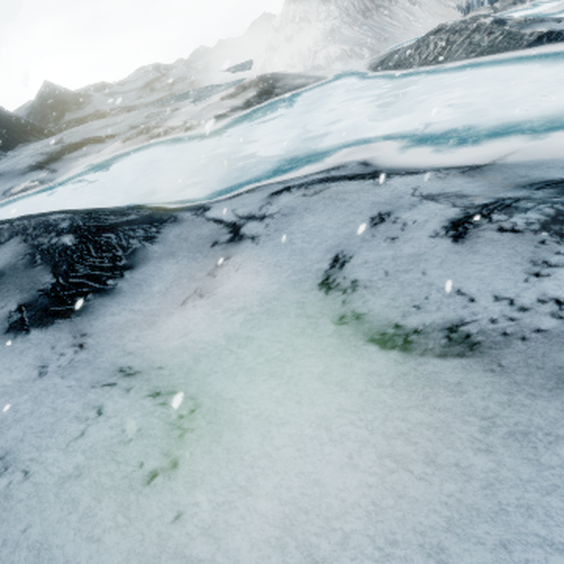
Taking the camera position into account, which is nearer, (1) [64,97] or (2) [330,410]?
(2) [330,410]

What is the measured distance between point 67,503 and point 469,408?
2.34 metres

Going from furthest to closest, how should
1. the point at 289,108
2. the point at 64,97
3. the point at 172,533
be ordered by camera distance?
1. the point at 64,97
2. the point at 289,108
3. the point at 172,533

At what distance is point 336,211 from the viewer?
5.81 meters

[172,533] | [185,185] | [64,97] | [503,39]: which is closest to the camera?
[172,533]

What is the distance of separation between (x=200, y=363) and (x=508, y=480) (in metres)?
2.17

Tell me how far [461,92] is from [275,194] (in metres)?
6.72

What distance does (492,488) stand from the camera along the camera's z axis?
8.49 ft

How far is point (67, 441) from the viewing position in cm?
341

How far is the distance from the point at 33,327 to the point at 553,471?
14.9 ft

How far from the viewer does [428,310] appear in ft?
12.2

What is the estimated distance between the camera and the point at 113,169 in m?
14.9

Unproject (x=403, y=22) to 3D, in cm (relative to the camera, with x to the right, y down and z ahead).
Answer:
(526, -1147, 2208)

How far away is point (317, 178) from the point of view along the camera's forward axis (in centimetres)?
741

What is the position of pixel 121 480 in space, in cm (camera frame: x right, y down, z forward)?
(-99, 119, 305)

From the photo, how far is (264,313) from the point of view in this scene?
4401 millimetres

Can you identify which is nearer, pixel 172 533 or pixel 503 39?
pixel 172 533

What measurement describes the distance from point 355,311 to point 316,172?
14.6 feet

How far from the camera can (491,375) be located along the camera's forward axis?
10.2ft

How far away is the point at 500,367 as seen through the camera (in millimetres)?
3128

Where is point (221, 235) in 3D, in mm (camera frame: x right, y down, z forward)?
(-815, -624, 6443)

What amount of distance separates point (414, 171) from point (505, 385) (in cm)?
439

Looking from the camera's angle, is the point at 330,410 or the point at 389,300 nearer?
the point at 330,410
